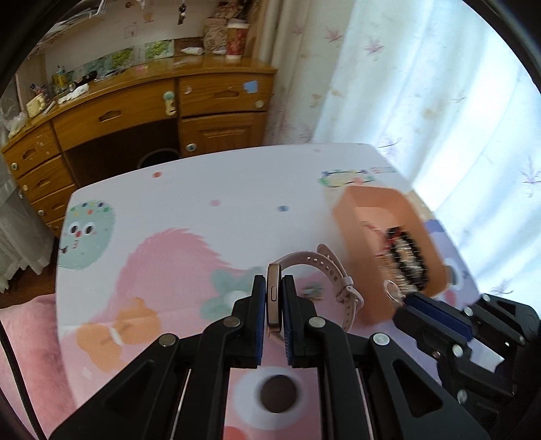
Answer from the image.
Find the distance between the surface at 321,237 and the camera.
About 26.2 cm.
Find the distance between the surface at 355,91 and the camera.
About 38.9 cm.
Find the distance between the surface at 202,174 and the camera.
About 29.5 cm.
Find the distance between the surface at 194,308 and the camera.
About 18.6 cm.
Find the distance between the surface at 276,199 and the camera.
About 28.8 cm.
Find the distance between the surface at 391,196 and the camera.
About 29.2 cm.
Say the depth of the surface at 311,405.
About 14.4 cm.
